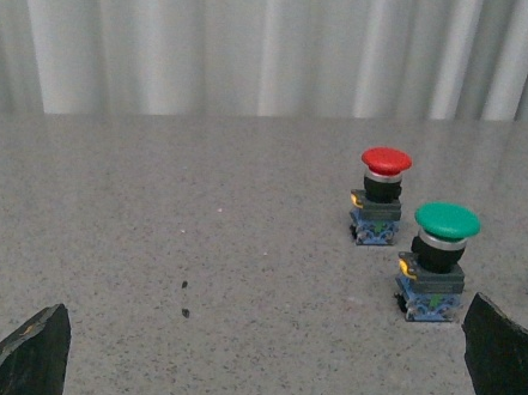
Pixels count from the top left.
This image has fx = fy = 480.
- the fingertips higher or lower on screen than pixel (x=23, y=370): higher
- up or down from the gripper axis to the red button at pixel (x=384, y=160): down
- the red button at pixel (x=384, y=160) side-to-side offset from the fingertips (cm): right: 12.3
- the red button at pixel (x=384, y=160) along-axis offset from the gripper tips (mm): 264
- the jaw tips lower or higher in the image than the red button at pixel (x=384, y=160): lower
